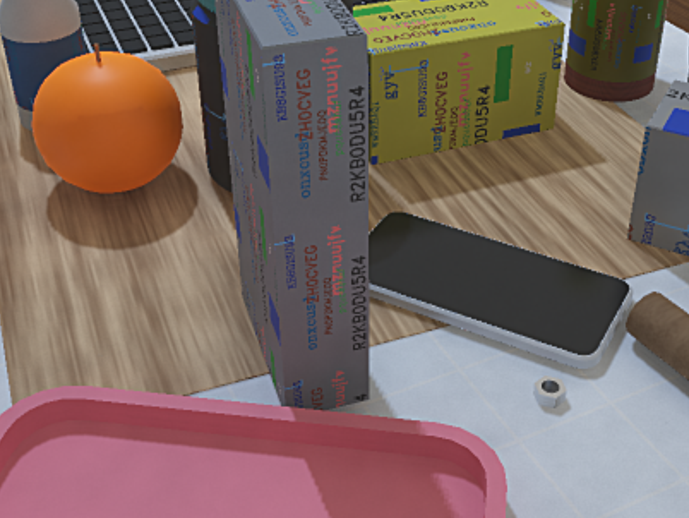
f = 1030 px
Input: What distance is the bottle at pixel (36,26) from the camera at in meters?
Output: 0.622
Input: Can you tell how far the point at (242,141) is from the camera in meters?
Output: 0.431
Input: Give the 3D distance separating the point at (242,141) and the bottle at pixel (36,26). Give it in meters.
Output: 0.254
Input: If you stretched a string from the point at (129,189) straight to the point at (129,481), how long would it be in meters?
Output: 0.214
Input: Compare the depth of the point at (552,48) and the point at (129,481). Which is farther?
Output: point at (552,48)
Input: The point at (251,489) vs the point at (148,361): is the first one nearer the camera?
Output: Yes
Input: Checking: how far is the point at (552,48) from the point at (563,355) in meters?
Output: 0.228
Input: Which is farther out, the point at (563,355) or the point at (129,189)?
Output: point at (129,189)
